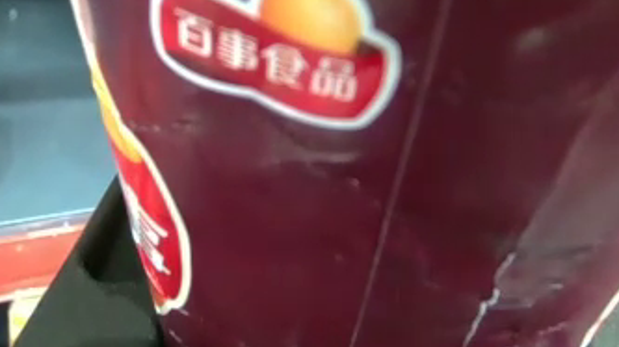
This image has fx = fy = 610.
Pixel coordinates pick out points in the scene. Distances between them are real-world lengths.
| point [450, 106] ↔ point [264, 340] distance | 4 cm. |
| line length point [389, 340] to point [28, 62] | 46 cm. |
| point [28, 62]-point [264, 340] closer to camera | Point [264, 340]. |
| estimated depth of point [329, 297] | 6 cm. |
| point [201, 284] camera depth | 6 cm. |
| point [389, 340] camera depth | 6 cm. |
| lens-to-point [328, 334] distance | 6 cm. |
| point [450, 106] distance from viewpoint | 4 cm. |
